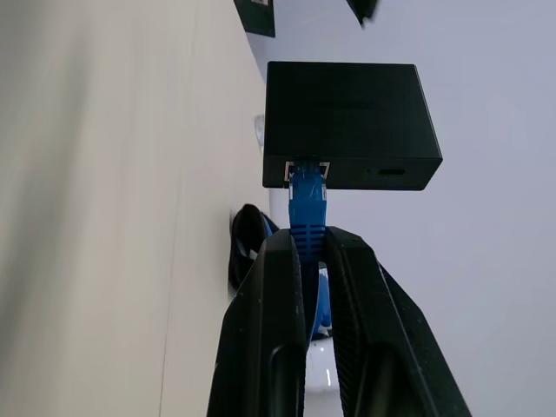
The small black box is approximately 5.4 cm in width.
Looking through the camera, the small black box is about 10.9 cm away.
